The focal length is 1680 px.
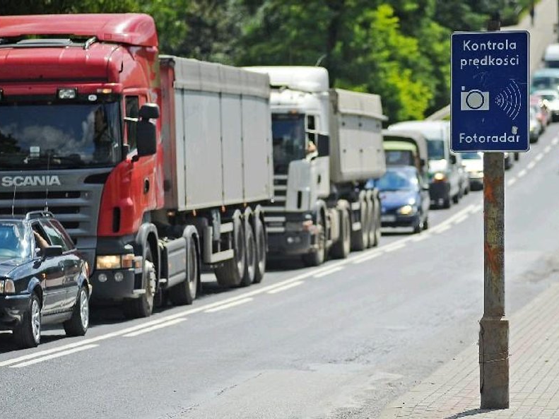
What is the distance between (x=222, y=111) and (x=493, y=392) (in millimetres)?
15013

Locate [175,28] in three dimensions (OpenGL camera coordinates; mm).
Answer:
(-3296, 5741, -53418)

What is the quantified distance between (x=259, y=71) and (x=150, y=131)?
1041 cm

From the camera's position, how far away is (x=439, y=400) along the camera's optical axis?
42.7ft

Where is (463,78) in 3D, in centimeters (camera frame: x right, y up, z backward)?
(133, 95, -1222)

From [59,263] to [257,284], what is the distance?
10508mm

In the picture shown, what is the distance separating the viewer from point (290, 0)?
79255mm

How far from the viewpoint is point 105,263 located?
2138 cm

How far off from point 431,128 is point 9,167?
35470 millimetres

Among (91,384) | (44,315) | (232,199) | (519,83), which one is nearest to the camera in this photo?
(519,83)

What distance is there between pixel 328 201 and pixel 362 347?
17.3 metres

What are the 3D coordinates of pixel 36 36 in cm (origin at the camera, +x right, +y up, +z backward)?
(-333, 237, -2306)

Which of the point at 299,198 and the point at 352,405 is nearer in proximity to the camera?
the point at 352,405

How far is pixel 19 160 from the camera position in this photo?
21121mm

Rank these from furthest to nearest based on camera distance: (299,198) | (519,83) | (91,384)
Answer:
(299,198)
(91,384)
(519,83)

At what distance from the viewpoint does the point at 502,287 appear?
40.4ft

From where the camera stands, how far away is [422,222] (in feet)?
146

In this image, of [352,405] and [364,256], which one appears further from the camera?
[364,256]

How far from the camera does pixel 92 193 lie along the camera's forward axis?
21.2 metres

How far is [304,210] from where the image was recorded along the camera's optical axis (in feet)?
106

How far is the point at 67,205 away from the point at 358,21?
58.5 m

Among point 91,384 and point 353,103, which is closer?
point 91,384

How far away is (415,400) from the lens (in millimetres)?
13093
